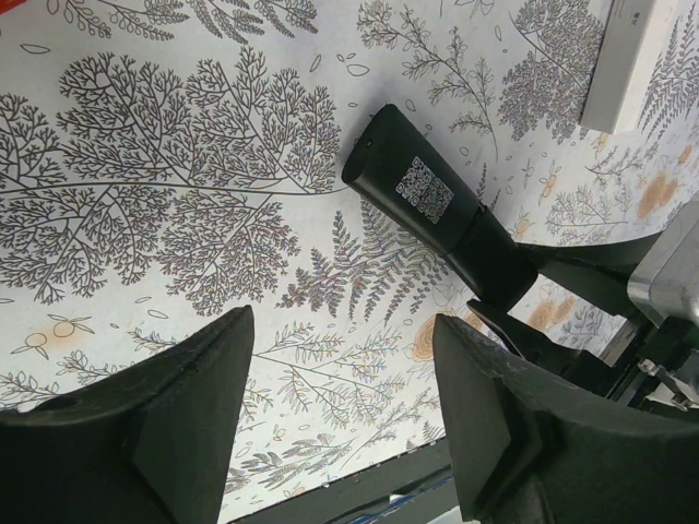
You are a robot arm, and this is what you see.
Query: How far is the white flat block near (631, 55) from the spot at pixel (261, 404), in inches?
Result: I'd say 11.6 inches.
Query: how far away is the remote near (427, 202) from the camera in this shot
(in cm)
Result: Close to 22.9 centimeters.
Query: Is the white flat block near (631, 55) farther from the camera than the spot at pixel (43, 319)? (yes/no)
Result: yes
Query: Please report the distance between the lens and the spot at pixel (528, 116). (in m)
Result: It's 0.277 meters away.
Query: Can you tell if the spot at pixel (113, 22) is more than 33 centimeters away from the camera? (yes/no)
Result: no
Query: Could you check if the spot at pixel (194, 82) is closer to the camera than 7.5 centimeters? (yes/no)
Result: no
